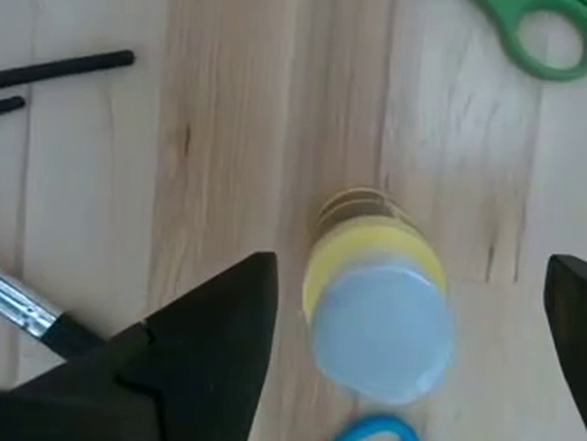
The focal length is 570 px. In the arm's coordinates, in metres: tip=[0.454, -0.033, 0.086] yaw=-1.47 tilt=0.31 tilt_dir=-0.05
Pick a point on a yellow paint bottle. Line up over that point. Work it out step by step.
Yellow paint bottle: pixel (378, 307)
Going straight down, the gripper lands at: (415, 275)
Gap right in the image ≈ -0.007 m
Gap up in the image ≈ -0.004 m
Image right, in the arm's axes = (cos(yaw), sin(yaw)) = (cos(-1.47), sin(-1.47)) = (0.101, -0.995)
Image up, in the arm's axes = (-sin(yaw), cos(yaw)) = (0.995, 0.101)
Move = gap right × image right + gap up × image up = -0.007 × (0.101, -0.995) + (-0.004) × (0.995, 0.101) = (-0.005, 0.007) m
Goal = tip + move = (0.454, -0.033) + (-0.005, 0.007) = (0.449, -0.026) m
Distance to move = √((-0.005)² + 0.007²) = 0.009 m
Lined up already (within 0.02 m)? 0.009 < 0.02, so yes
